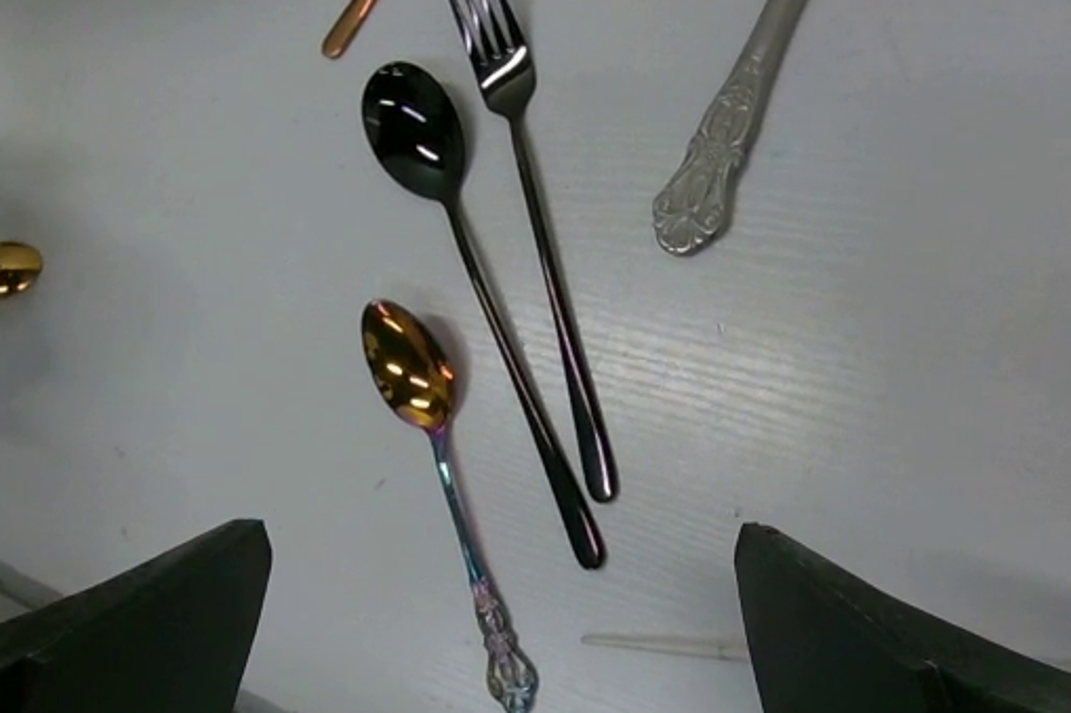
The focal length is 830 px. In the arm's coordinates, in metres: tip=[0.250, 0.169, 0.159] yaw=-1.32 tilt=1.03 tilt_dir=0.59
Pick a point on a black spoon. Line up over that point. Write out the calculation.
Black spoon: pixel (411, 116)
Where the gripper would land: (721, 522)
Error right in the image ≈ -0.108 m
Error up in the image ≈ 0.151 m
Image right, in the arm's axes = (cos(yaw), sin(yaw)) = (cos(-1.32), sin(-1.32)) = (0.248, -0.969)
Image up, in the arm's axes = (-sin(yaw), cos(yaw)) = (0.969, 0.248)
Move = error right × image right + error up × image up = -0.108 × (0.248, -0.969) + 0.151 × (0.969, 0.248) = (0.120, 0.142) m
New position = tip + move = (0.250, 0.169) + (0.120, 0.142) = (0.370, 0.311) m
Distance to move = √(0.120² + 0.142²) = 0.186 m
Lined up before moving (within 0.02 m)? 0.186 ≥ 0.02, so no
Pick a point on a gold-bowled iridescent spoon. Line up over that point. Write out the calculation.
Gold-bowled iridescent spoon: pixel (411, 369)
Where the gripper would land: (721, 522)
Error right in the image ≈ -0.112 m
Error up in the image ≈ 0.055 m
Image right, in the arm's axes = (cos(yaw), sin(yaw)) = (cos(-1.32), sin(-1.32)) = (0.248, -0.969)
Image up, in the arm's axes = (-sin(yaw), cos(yaw)) = (0.969, 0.248)
Move = error right × image right + error up × image up = -0.112 × (0.248, -0.969) + 0.055 × (0.969, 0.248) = (0.026, 0.122) m
New position = tip + move = (0.250, 0.169) + (0.026, 0.122) = (0.276, 0.291) m
Distance to move = √(0.026² + 0.122²) = 0.125 m
Lined up before moving (within 0.02 m)? 0.125 ≥ 0.02, so no
